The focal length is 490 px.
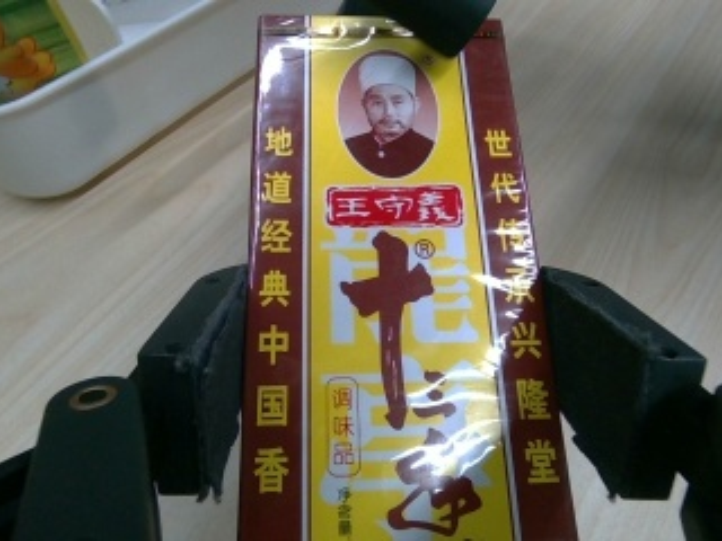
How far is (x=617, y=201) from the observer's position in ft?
0.718

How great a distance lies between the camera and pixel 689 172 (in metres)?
0.232

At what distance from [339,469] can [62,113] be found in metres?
0.155

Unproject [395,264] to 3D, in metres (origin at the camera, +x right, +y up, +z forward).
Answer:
(0.006, 0.001, 0.087)

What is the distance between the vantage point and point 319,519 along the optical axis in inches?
2.90

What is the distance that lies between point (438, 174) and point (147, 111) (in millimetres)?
151

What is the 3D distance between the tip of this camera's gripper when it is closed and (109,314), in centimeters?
11.1

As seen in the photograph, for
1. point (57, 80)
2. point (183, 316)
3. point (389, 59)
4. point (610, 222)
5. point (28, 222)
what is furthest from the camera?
point (610, 222)

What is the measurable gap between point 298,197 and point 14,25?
122mm

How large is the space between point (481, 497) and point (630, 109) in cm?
24.5

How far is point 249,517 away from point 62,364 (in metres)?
0.119

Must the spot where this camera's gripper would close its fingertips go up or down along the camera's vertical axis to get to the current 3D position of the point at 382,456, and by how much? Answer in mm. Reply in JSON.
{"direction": "down", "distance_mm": 22}

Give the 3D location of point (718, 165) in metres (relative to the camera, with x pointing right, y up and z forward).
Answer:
(0.172, 0.050, 0.237)

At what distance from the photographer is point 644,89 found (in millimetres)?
264

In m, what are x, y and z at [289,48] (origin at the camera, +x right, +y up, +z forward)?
(-0.014, 0.045, 0.098)

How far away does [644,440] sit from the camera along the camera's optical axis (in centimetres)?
6.9

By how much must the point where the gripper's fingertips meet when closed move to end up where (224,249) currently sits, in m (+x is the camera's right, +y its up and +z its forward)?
(-0.060, 0.016, 0.075)

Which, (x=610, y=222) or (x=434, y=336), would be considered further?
(x=610, y=222)

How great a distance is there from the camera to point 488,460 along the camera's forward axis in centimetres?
7.8

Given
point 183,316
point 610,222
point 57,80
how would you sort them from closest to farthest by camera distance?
point 183,316 < point 57,80 < point 610,222

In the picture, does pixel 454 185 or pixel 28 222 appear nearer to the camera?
pixel 454 185

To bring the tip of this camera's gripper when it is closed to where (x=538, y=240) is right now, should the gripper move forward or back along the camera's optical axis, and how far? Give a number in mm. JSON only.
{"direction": "forward", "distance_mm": 90}

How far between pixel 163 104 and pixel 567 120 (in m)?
0.190

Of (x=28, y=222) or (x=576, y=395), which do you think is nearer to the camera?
(x=576, y=395)

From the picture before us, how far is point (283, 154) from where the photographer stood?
92 millimetres

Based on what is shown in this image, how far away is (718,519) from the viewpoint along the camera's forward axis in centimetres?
6.1

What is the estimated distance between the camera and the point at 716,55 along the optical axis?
11.30 inches
